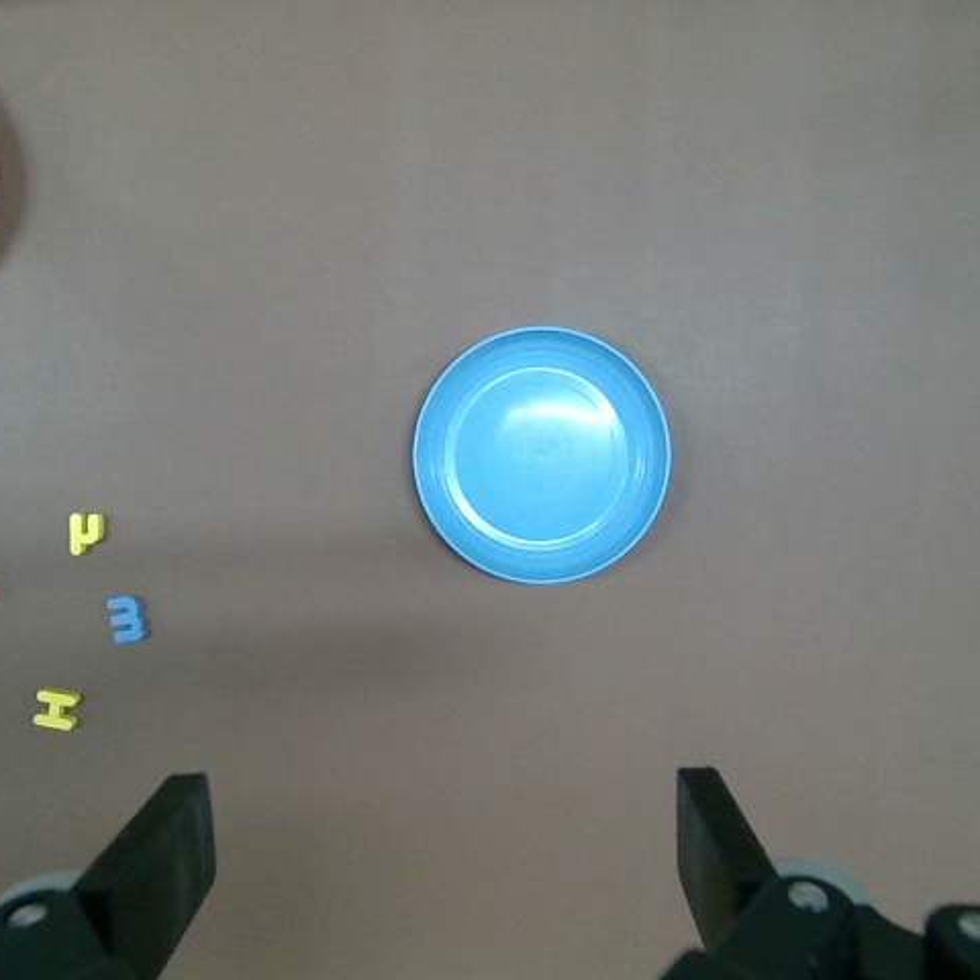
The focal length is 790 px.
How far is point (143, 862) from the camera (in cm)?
12.0
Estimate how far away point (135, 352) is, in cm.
62.5
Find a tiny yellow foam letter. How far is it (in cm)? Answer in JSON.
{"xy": [82, 525], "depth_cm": 63.0}
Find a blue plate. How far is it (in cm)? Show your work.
Position in the image: (542, 448)
Edges: (451, 364), (632, 545)
Size in the image = √((632 − 451)² + (545 − 364)²) = 256 px
Actual size ≈ 19.6 cm
Distance from the camera = focal length × actual size / size in the image = 790 × 19.6 / 256 = 60.5 cm
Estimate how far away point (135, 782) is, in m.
0.650
